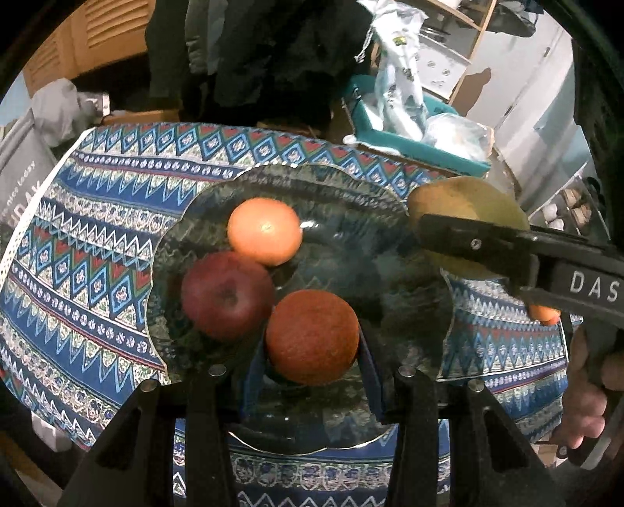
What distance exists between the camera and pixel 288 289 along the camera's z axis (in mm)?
217

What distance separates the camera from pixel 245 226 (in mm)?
180

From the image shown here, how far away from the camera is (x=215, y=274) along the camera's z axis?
0.488 ft

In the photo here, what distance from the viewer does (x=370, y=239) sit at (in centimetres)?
23.2

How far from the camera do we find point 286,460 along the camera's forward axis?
0.140 m

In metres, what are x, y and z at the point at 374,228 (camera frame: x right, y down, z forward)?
(0.064, -0.034, 0.229)

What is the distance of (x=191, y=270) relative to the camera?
0.497ft

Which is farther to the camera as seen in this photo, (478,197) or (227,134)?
(227,134)

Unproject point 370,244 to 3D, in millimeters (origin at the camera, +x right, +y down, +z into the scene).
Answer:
(60, -18, 233)

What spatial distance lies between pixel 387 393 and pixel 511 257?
0.069 m

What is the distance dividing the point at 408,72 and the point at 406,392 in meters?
0.515

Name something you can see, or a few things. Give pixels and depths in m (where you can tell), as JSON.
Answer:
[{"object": "red apple", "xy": [227, 295], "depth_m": 0.147}, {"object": "blue patterned cloth", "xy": [98, 218]}, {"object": "dark patterned plate", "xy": [351, 218], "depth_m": 0.238}]

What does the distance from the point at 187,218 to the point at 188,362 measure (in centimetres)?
12.3

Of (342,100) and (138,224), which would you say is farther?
(342,100)

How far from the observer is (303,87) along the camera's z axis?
0.446 meters

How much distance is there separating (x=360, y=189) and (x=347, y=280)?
90mm

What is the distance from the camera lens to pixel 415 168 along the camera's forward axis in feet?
0.943

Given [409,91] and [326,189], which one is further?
[409,91]
